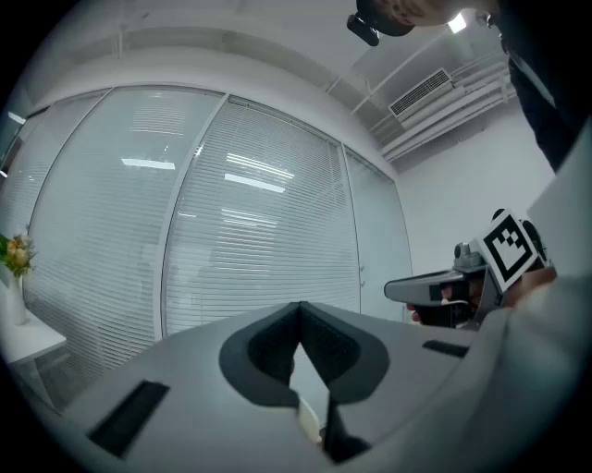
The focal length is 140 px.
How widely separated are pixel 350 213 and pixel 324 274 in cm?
41.3

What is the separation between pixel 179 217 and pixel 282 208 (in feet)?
1.270

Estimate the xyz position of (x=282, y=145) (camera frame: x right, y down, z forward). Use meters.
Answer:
(-0.077, -0.470, 0.649)

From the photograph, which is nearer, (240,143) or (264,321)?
(264,321)

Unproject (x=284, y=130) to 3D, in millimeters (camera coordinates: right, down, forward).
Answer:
(-73, -594, 676)

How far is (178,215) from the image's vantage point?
0.374 metres

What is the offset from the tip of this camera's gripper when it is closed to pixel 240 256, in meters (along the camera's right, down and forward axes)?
(-0.207, 0.019, 0.352)

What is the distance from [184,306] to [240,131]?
29.20 inches

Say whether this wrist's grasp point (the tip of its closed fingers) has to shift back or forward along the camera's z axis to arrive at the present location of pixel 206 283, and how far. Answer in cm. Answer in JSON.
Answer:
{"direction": "forward", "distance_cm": 27.9}

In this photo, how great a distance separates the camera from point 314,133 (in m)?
0.801

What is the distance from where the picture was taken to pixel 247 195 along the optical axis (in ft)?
1.685

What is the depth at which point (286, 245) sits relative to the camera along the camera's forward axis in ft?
1.848

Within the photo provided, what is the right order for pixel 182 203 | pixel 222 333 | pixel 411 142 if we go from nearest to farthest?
pixel 222 333 → pixel 182 203 → pixel 411 142

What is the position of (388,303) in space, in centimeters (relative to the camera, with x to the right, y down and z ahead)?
(68.9, 51.7, 89.1)

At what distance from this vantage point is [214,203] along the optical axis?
44.3 cm

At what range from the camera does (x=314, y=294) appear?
0.590 m

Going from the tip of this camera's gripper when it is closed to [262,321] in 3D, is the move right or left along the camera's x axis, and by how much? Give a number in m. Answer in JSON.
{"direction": "left", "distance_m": 0.028}

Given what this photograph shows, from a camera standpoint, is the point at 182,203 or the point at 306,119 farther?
the point at 306,119

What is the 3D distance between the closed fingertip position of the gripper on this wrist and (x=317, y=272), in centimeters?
53.0

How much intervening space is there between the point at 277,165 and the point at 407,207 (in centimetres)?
147.2

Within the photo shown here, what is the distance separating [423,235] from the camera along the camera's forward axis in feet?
3.740

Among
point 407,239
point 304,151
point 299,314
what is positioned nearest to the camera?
point 299,314

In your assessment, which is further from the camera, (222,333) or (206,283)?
(206,283)

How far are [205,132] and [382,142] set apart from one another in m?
1.710

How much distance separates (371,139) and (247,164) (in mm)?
1442

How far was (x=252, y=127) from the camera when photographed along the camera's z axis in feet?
1.885

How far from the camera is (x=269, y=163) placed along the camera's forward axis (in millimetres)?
590
